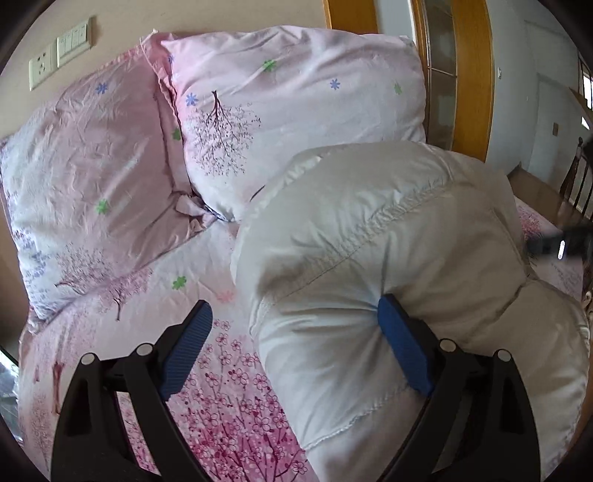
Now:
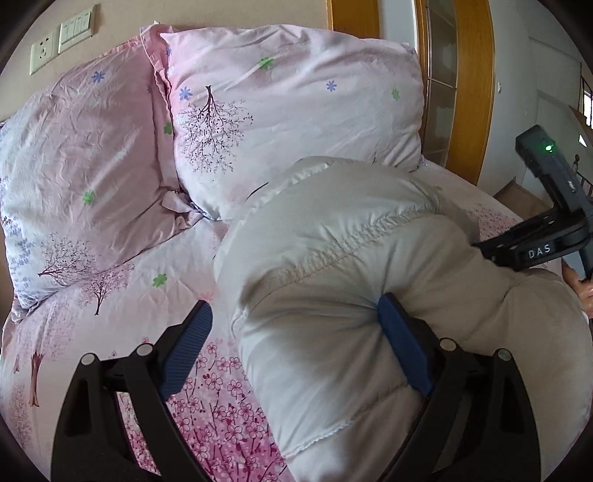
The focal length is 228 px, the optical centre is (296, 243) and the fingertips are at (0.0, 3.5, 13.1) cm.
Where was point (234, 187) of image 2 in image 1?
[246, 189]
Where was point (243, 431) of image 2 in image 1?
[269, 422]
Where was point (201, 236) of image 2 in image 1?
[217, 237]
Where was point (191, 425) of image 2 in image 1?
[219, 420]
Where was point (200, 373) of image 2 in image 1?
[226, 370]
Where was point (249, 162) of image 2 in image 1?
[259, 164]
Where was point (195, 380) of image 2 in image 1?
[221, 377]
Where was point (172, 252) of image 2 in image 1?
[189, 255]
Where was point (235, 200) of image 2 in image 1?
[247, 201]
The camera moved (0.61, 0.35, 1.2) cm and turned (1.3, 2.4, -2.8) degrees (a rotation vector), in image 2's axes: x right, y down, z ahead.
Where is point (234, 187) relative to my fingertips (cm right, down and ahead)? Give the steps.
In image 1: (246, 189)
Lens distortion: small
With the camera's turn undone = (246, 189) rotated by (-1.3, -2.4, 2.8) degrees = (239, 191)
Shift in x = 239 - 234 = 5 px, too small to triangulate
Depth ≈ 33.2 cm
Right of the camera ≈ -9.5 cm
Down from the camera ≈ -8.5 cm
From the fingertips = (right, down, depth) - fingertips = (-9.5, -8.5, 33.2) - (0.0, 3.5, 13.1) = (-9.5, -12.0, 20.1) cm
Would the fingertips close on that exact spot? no
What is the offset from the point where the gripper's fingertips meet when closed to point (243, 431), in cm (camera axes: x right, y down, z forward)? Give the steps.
In image 1: (269, 422)
Lens distortion: too large to triangulate
Depth ≈ 13.3 cm
Right of the camera ≈ -4.3 cm
Down from the camera ≈ 15.1 cm
From the fingertips = (right, down, depth) - fingertips = (-4.3, 15.1, 13.3) - (0.0, 3.5, 13.1) = (-4.3, 11.6, 0.2) cm
Would the fingertips close on that exact spot? no
